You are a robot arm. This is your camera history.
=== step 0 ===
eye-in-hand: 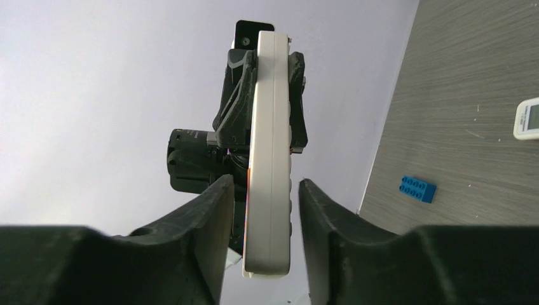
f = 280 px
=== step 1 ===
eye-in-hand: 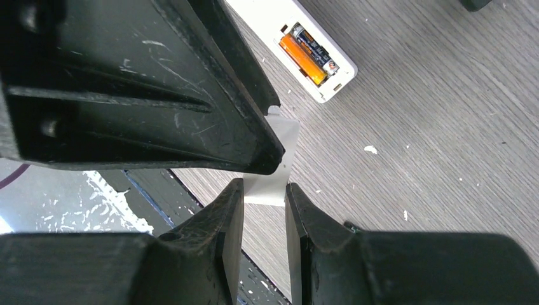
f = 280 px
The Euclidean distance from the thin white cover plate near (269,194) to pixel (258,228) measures 16.6 cm.
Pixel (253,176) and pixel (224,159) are 4.2 cm apart.
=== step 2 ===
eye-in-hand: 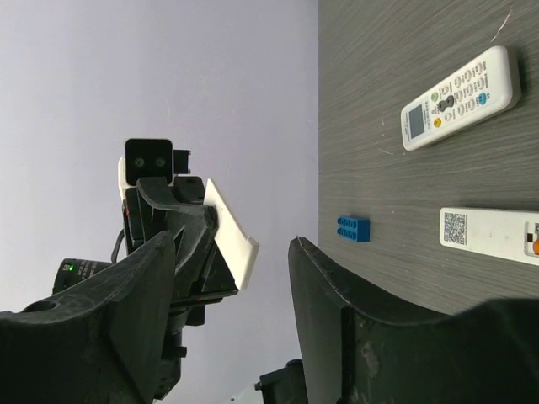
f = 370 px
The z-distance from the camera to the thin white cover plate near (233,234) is 17.1 cm.
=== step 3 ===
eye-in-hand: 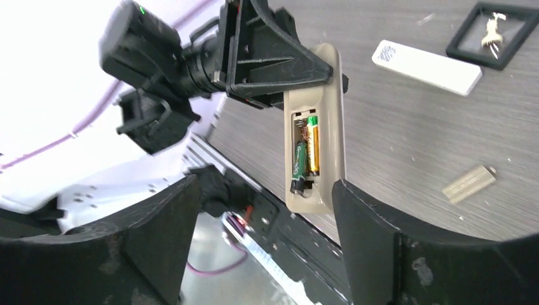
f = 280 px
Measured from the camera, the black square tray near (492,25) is 34.0 cm away.
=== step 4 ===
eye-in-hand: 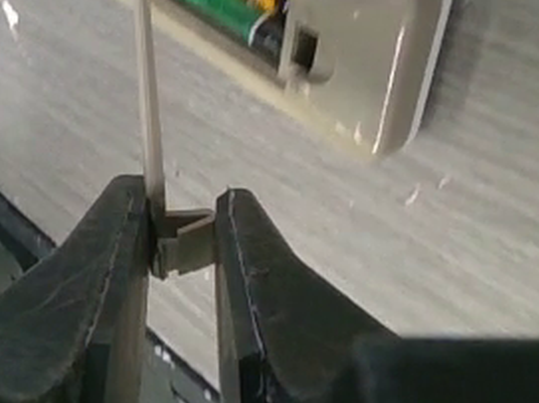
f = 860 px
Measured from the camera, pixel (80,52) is 29.1 cm away.
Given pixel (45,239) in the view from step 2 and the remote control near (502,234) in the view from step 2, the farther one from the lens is pixel (45,239) in the view from step 2.
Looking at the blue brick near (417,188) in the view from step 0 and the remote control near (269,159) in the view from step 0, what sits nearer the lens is the remote control.
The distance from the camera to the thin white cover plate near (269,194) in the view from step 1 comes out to 14.7 cm.
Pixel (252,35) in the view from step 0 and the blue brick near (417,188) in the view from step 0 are 37.3 cm apart.
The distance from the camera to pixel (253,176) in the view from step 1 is 14.0 cm.
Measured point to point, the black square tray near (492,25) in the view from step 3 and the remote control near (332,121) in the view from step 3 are 30.1 cm apart.
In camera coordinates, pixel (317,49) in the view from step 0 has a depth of 69.9 cm.
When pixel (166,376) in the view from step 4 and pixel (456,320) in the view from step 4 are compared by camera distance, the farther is pixel (166,376) in the view from step 4.
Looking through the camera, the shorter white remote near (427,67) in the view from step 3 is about 37.8 cm away.
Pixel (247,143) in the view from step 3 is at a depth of 64.6 cm.
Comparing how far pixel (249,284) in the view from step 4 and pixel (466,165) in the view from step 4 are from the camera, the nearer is pixel (249,284) in the view from step 4.
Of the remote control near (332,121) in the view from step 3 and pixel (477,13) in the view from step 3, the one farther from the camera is pixel (477,13) in the view from step 3.
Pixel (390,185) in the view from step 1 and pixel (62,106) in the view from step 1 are 22.3 cm apart.
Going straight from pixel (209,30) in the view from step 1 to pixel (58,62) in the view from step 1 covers 5.4 cm.
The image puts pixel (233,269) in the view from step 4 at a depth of 10.6 cm.
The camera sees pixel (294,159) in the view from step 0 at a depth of 71.9 cm.
